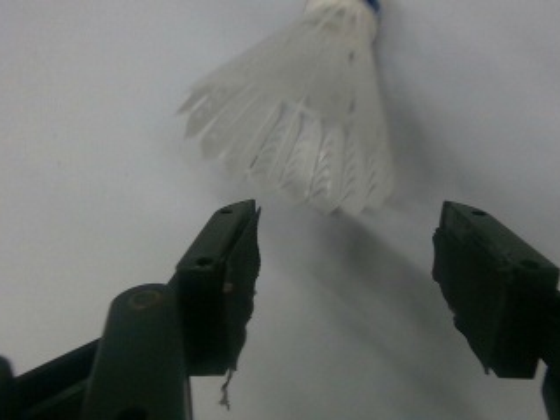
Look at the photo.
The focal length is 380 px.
**I want to know how far the shuttlecock @ (307, 132) is from the camera. Give it in meters.**
The depth is 0.139 m.

**Length of the straight line joining the shuttlecock @ (307, 132) and pixel (70, 63), in meters?**
They're about 0.094 m apart.

**What distance is pixel (534, 147) from the camera at, in meters?**
Roughly 0.130 m.

**please estimate depth for pixel (70, 63)
Give it in meters.**
Depth: 0.150 m.

